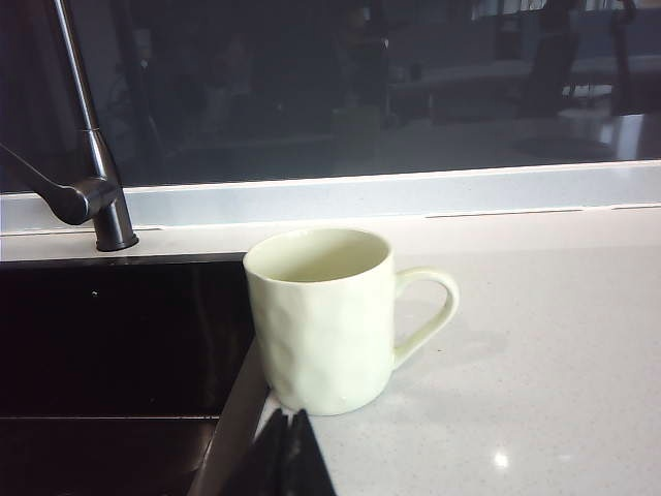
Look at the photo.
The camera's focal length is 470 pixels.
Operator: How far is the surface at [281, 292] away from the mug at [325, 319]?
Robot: 2.9 cm
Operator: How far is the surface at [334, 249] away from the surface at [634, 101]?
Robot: 47.1 cm
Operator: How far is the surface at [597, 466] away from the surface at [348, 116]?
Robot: 46.6 cm
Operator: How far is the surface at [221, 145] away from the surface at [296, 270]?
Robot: 35.0 cm
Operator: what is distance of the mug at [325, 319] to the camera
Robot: 26.3 cm
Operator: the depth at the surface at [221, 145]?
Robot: 61.4 cm
